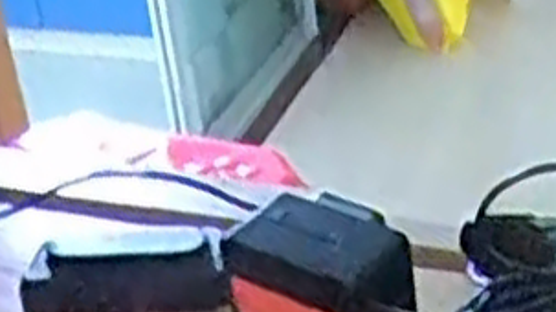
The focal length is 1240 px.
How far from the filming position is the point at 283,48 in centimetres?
281.9

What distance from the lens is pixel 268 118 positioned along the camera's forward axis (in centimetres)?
298.5

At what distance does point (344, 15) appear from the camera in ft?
9.428

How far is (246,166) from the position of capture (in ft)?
3.632

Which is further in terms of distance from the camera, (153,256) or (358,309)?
(153,256)

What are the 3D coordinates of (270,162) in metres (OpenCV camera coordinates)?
(-0.006, 0.005, 1.085)

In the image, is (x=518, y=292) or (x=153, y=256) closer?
(x=518, y=292)

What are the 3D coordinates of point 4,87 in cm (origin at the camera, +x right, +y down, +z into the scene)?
(-33.5, -8.5, 157.2)

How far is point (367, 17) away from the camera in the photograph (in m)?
2.909

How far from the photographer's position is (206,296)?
24.96 inches

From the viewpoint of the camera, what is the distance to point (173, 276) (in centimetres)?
64.2

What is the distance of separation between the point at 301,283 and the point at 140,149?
0.567m

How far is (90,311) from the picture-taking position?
65.5 cm

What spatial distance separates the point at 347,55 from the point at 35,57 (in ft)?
2.259

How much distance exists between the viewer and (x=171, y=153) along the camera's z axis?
1134 millimetres

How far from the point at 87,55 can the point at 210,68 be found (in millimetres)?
295

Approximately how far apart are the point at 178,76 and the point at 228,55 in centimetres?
50.0

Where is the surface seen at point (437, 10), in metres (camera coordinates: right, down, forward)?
(0.354, -0.324, 2.736)

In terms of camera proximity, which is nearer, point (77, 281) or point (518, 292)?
point (518, 292)

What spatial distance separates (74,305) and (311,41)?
226.4cm

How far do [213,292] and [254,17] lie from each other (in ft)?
6.758
